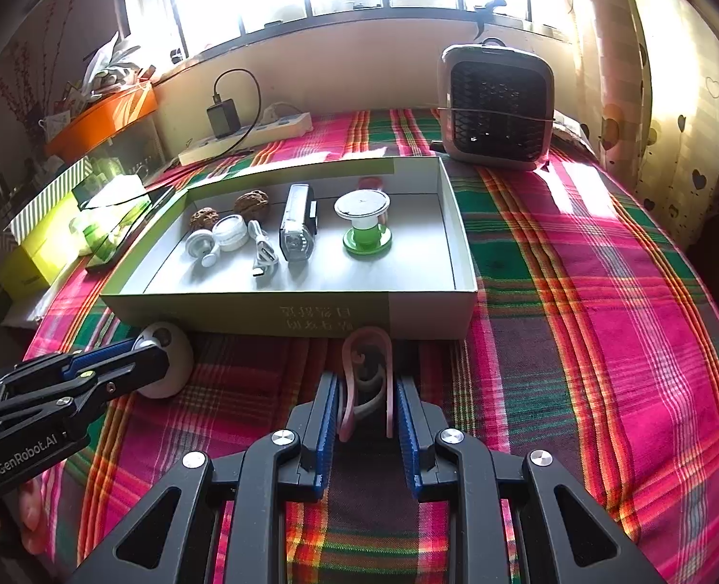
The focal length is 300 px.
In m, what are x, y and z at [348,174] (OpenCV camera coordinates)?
(-0.009, -0.097, 0.231)

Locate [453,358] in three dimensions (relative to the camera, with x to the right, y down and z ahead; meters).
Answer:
(0.045, 0.032, 0.137)

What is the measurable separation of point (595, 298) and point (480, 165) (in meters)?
0.190

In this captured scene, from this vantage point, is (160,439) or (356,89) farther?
(356,89)

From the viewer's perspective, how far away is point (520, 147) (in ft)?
0.779

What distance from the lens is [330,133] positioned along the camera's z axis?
0.415m

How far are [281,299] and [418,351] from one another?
70 millimetres

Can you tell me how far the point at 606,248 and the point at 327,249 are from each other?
222mm

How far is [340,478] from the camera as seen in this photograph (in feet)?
0.342

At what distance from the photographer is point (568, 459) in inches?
3.57

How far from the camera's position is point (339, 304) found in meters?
0.129

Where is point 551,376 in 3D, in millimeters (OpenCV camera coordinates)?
(95, 41, 120)

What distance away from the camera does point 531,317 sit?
0.476 feet

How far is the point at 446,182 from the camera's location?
0.187 metres

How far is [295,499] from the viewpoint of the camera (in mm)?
63

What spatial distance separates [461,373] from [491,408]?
23 mm

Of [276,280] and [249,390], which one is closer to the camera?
[249,390]

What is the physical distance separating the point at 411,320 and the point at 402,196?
0.460 ft

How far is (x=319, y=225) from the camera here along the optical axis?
22.2 centimetres

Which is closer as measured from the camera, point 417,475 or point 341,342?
point 417,475

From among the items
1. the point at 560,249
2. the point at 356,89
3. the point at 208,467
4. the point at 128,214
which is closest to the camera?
the point at 208,467

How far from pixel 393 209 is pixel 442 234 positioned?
1.87 inches

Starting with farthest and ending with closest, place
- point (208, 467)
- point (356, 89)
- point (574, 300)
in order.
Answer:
point (356, 89) > point (574, 300) > point (208, 467)
